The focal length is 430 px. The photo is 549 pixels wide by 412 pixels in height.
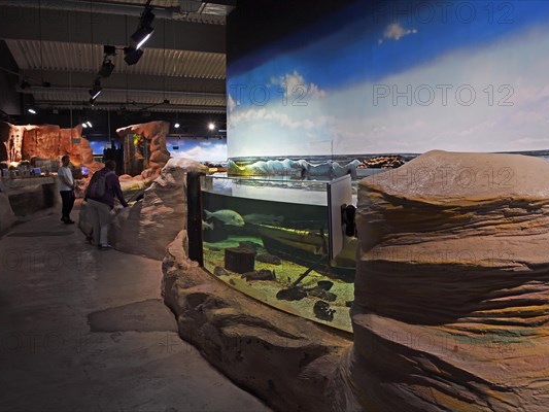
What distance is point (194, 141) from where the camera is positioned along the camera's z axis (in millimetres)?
23433

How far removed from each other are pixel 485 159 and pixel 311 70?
582cm

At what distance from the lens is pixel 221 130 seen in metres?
23.3

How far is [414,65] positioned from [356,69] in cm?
104

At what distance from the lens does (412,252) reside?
161cm

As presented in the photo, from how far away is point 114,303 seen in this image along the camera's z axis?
4.33m

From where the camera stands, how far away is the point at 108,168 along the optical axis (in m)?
7.00

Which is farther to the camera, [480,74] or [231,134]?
[231,134]

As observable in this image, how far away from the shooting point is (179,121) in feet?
75.9

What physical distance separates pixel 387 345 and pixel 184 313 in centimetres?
238

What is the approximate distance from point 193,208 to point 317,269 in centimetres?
199

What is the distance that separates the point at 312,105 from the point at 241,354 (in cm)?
510

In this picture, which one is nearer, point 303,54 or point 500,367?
point 500,367

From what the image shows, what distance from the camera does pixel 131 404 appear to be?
261 centimetres

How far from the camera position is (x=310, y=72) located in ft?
23.4

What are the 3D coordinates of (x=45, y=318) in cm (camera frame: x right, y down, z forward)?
(-211, 104, 391)

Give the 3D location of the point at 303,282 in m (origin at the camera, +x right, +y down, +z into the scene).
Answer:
(0.21, 0.55, 3.06)

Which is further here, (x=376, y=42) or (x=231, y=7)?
(x=231, y=7)

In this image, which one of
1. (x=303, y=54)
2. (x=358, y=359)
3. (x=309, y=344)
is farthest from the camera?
(x=303, y=54)

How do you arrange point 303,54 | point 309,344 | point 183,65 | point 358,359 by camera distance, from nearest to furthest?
point 358,359 < point 309,344 < point 303,54 < point 183,65

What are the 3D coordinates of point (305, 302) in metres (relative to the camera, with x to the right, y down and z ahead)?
(0.21, 0.66, 2.95)

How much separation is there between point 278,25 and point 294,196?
586 cm

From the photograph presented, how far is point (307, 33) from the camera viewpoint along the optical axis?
7162 mm
